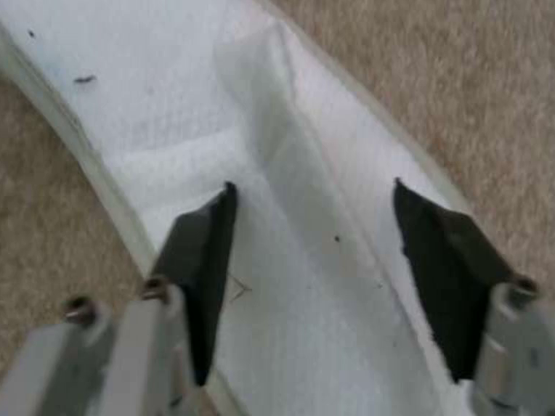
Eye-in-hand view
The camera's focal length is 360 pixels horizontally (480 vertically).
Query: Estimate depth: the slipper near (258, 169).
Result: 144 mm
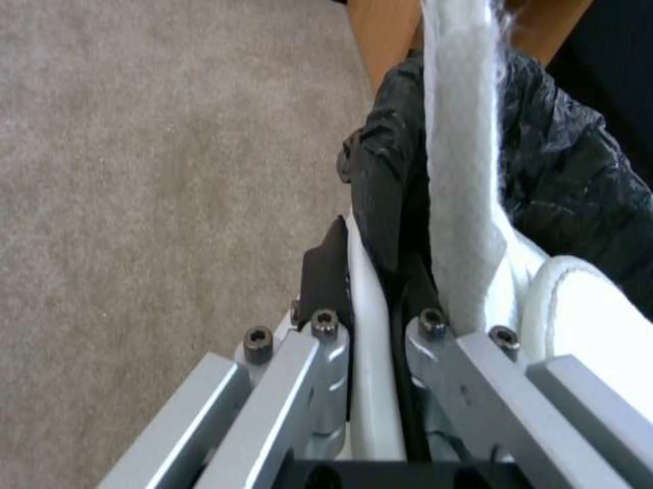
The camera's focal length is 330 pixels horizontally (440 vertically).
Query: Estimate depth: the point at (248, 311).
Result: 464 mm
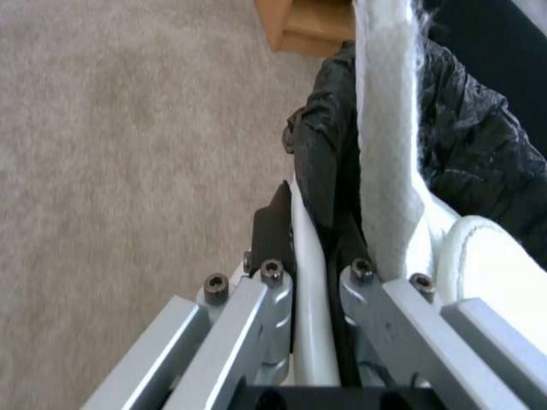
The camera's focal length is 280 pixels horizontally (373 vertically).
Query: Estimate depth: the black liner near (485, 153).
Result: 176 mm
